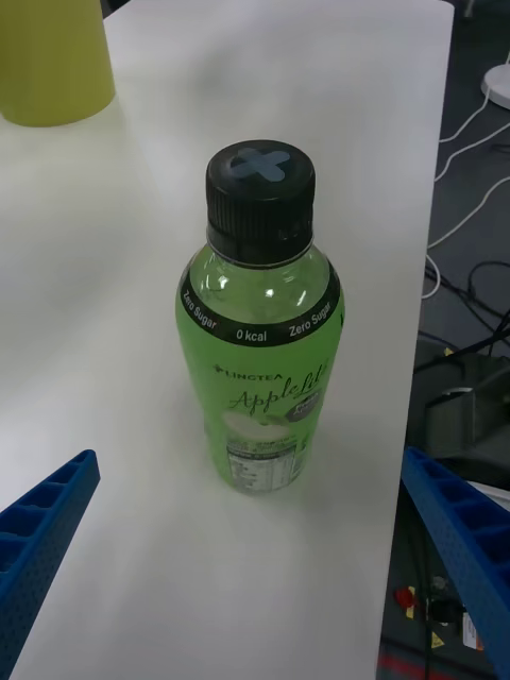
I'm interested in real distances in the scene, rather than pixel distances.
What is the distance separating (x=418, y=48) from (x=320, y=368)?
0.745 meters

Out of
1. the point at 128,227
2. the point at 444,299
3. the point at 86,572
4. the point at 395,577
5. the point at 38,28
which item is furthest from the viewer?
the point at 444,299

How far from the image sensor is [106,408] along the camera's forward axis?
30.5 centimetres

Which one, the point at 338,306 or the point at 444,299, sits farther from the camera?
the point at 444,299

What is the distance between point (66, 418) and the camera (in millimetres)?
301

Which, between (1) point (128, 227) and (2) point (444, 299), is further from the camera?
(2) point (444, 299)

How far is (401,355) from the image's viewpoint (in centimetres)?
33.1

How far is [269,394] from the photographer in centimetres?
15.1

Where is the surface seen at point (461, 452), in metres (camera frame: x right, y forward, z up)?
(0.316, 0.630, -0.166)

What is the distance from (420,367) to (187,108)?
2.252ft

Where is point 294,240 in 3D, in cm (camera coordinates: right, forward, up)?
(1.2, 11.7, 2.8)

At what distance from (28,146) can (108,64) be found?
161mm

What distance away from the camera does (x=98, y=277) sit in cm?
38.1

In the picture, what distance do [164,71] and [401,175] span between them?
0.407 metres

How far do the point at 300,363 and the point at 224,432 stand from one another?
0.066 meters

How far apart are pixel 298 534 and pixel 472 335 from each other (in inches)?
47.65

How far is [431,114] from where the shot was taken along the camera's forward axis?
0.545 m

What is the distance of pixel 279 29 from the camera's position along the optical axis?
28.31 inches

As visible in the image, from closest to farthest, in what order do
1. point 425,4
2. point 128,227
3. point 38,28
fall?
point 128,227 < point 38,28 < point 425,4

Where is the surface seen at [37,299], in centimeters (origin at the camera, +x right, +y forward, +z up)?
(-19.0, 36.7, 3.8)

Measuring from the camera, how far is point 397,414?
30.3 cm

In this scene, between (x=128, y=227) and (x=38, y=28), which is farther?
(x=38, y=28)

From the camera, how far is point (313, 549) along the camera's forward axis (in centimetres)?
25.0
